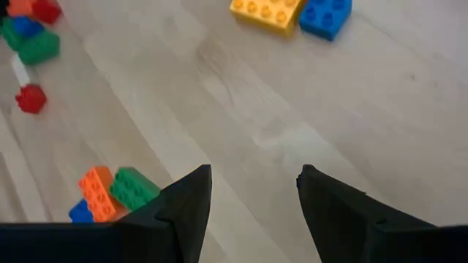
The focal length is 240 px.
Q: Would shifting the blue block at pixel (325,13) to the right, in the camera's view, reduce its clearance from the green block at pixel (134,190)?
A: no
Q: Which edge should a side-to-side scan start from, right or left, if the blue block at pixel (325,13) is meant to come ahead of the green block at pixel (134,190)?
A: right
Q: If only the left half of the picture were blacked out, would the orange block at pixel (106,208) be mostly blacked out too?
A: yes
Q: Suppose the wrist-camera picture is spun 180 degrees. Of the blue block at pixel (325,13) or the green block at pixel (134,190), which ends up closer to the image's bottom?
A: the blue block
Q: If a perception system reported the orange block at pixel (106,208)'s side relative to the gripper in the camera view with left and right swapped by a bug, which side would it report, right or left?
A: right
